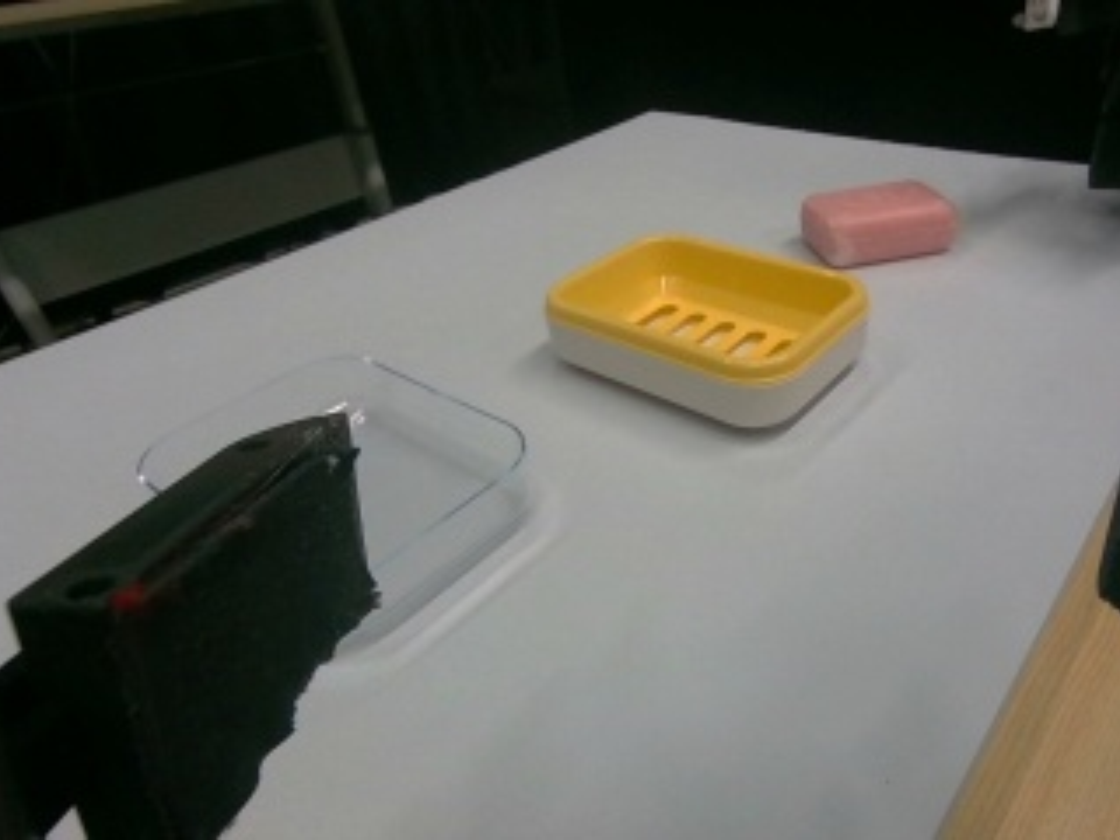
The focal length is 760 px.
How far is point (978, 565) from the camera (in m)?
0.245
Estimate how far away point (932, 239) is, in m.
0.426
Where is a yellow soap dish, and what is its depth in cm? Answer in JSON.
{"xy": [708, 323], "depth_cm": 36.8}
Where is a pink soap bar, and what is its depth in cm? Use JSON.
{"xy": [880, 222], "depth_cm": 41.6}
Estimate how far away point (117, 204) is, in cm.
155.9
